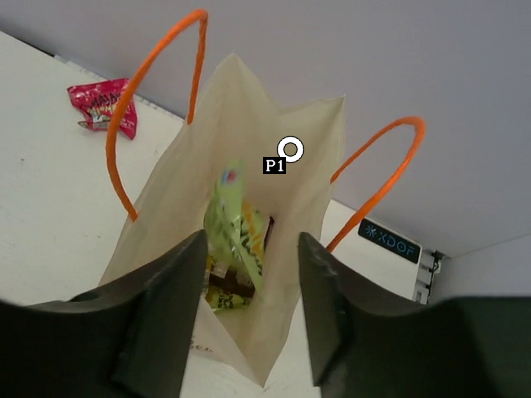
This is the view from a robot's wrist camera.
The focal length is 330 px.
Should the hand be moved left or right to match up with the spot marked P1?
right
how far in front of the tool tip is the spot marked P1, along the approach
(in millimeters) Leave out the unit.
150
